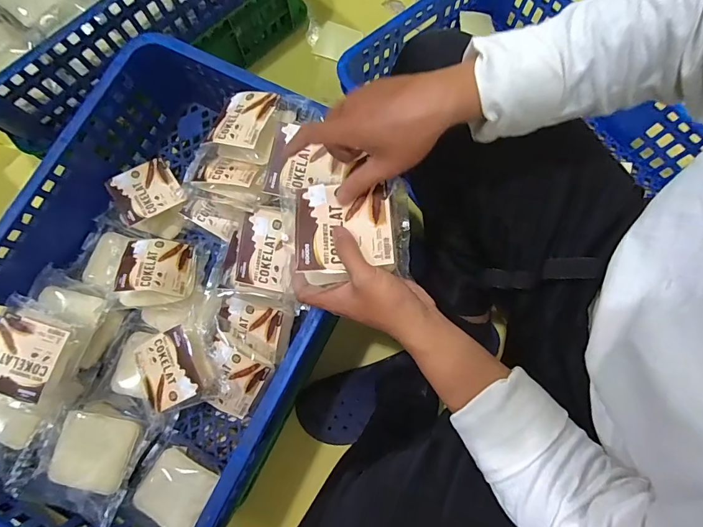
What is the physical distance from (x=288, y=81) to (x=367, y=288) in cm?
67.8

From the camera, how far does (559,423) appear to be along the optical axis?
1.043ft

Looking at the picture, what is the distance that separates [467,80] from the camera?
31.5 cm

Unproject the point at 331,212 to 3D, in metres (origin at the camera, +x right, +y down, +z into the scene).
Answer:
(-0.018, -0.049, 0.378)

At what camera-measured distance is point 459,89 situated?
1.035ft

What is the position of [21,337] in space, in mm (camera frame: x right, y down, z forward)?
(-402, 90, 490)

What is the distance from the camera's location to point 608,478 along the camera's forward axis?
11.64 inches

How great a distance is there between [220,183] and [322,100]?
44.4cm

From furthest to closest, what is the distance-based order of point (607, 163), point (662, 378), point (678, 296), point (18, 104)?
point (18, 104) → point (607, 163) → point (678, 296) → point (662, 378)

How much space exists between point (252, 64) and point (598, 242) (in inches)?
29.63

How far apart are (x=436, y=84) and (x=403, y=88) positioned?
0.089 ft

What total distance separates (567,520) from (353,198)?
307mm

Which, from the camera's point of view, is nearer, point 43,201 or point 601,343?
point 601,343

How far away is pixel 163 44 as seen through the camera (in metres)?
0.546

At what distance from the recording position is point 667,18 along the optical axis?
0.277m

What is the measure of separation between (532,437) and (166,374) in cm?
42.0

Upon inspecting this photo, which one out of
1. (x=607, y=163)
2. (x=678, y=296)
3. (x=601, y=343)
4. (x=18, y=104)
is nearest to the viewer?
(x=678, y=296)

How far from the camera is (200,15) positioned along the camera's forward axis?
0.696 meters

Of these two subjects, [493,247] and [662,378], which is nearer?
[662,378]

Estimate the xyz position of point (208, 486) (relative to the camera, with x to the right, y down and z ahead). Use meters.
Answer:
(-0.188, 0.294, 0.524)

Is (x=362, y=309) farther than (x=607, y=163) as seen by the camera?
No

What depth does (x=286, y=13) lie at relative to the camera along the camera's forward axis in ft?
2.662

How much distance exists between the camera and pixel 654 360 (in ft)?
0.794
